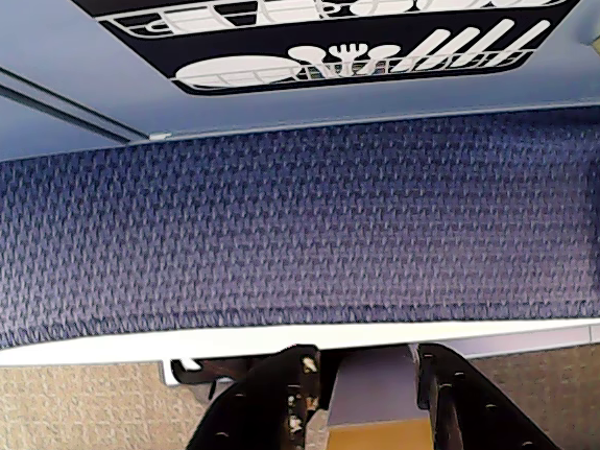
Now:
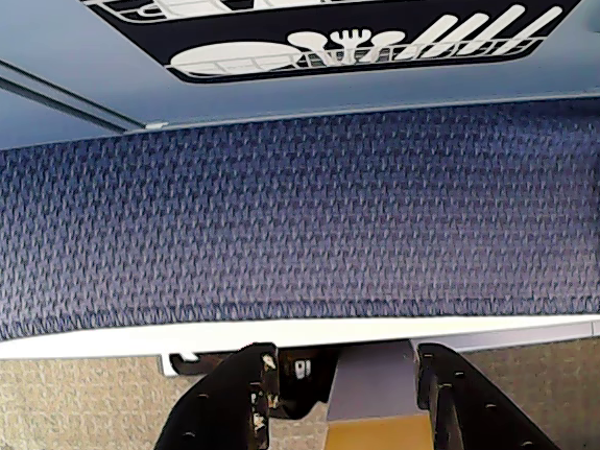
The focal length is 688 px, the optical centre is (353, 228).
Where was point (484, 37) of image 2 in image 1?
[476, 49]
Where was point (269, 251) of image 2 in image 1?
[270, 258]
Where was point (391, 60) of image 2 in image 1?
[387, 72]
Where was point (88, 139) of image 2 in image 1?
[92, 150]
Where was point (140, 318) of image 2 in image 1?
[144, 325]
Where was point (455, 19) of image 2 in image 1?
[448, 33]
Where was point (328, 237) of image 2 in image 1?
[327, 245]
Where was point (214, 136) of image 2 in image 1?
[216, 146]
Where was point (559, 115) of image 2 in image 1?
[552, 124]
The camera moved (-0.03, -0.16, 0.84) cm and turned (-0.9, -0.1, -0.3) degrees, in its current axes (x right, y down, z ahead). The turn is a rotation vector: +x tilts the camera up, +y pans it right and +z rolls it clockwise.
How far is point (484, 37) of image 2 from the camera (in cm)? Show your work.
Same point in image 1: (476, 49)
Lens distortion: small
With the camera's turn undone = (476, 49) rotated by (0.9, 0.1, 0.3) degrees = (479, 38)
Shift in x = 479 − 484 = -5 px, too small to triangulate
Depth by eye ≈ 21.9 cm
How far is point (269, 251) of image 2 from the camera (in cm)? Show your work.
Same point in image 1: (270, 258)
Lens distortion: small
With the camera's turn undone = (270, 258) rotated by (0.9, 0.1, 0.3) degrees = (271, 247)
Shift in y = 247 − 251 = -4 px, too small to triangulate
Depth by eye ≈ 34.2 cm
